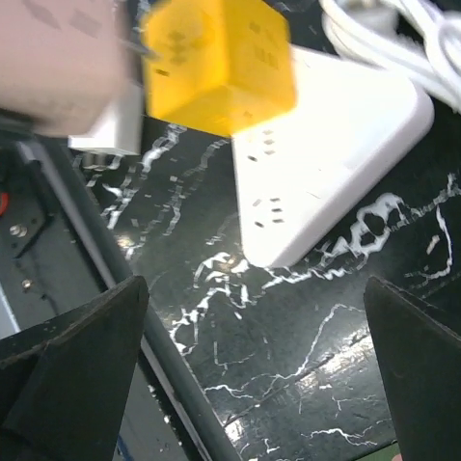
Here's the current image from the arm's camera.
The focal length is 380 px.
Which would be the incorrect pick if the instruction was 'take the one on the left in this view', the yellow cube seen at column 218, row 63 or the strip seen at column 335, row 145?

the strip

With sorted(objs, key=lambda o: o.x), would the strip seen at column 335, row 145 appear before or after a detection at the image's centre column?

after

